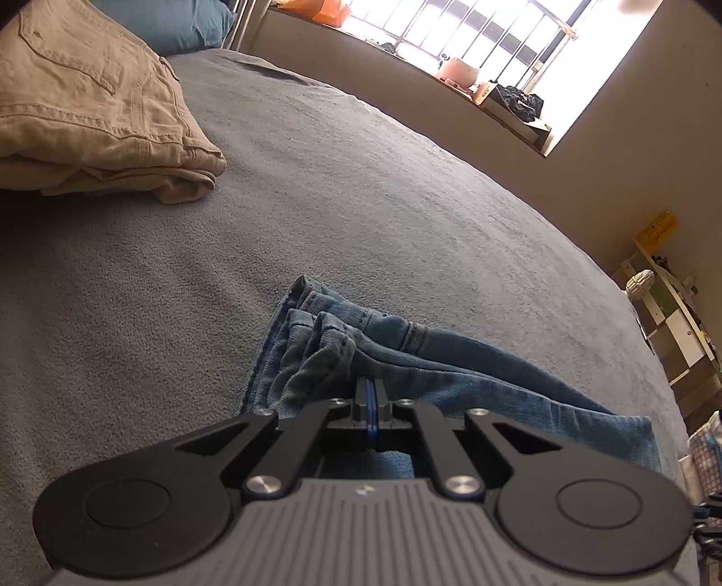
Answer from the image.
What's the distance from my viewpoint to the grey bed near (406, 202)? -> 38.7 cm
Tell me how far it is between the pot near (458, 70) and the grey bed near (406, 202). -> 159.7 cm
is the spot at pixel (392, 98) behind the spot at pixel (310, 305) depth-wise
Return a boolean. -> True
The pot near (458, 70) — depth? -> 140.8 cm
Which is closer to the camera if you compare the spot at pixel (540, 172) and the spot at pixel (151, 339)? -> The spot at pixel (151, 339)
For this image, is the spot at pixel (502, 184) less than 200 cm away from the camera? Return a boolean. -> True
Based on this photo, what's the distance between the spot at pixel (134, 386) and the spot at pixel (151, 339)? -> 2.8 cm
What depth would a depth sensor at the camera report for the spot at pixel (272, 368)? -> 16.0 cm
